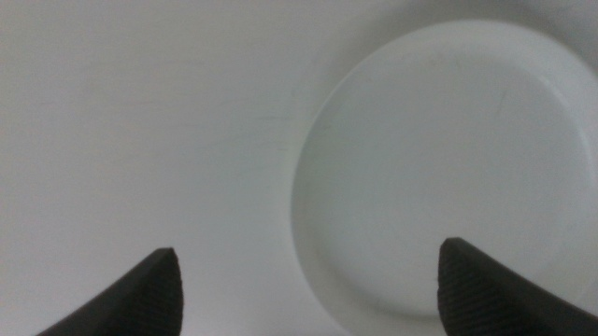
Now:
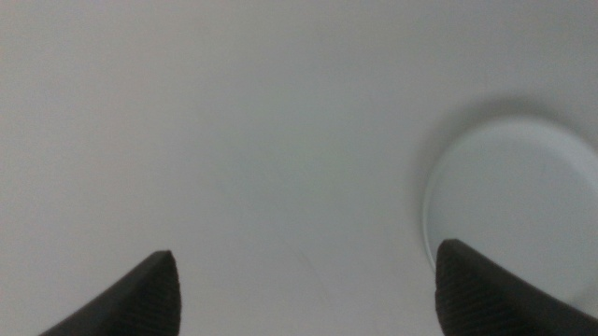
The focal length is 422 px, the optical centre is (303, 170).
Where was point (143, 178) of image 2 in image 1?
out of view
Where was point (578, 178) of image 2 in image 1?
out of view
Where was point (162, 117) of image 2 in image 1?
out of view
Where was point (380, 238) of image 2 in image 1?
out of view
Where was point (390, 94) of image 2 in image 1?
out of view
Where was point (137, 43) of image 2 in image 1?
out of view
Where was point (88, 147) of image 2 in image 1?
out of view
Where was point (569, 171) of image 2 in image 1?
out of view
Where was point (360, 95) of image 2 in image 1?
out of view
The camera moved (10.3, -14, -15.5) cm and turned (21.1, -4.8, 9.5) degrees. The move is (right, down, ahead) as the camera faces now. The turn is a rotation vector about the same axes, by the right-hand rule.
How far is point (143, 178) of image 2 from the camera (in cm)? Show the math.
Match in image 1: out of view, so can't triangulate
Depth ≈ 39.5 cm
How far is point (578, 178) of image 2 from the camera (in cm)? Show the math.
Match in image 1: out of view, so can't triangulate
Depth ≈ 40.6 cm
